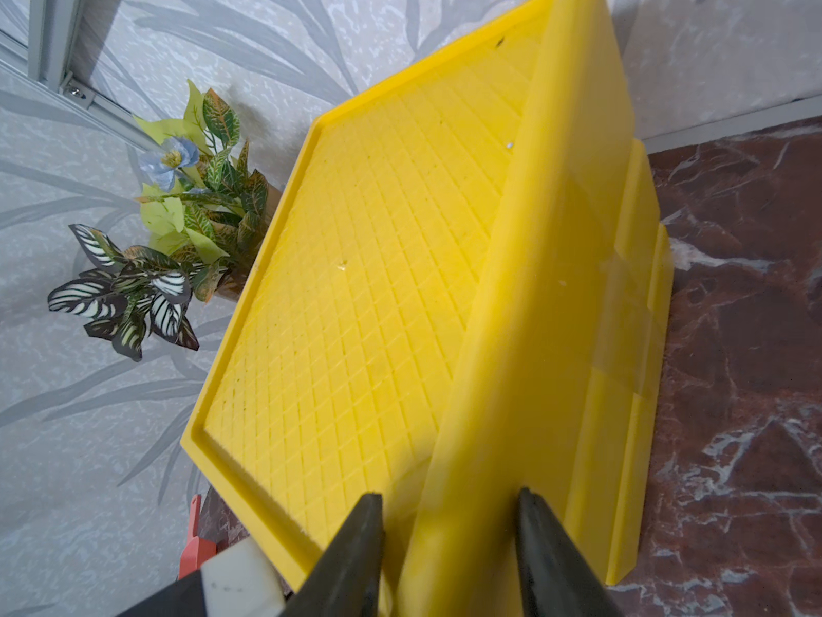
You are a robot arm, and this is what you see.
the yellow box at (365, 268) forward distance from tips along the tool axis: 0.082 m
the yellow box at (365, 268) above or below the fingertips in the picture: above
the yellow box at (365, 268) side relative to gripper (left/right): left
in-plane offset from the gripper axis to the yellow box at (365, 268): 0.037 m left, 0.035 m up
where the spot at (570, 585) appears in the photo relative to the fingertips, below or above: below
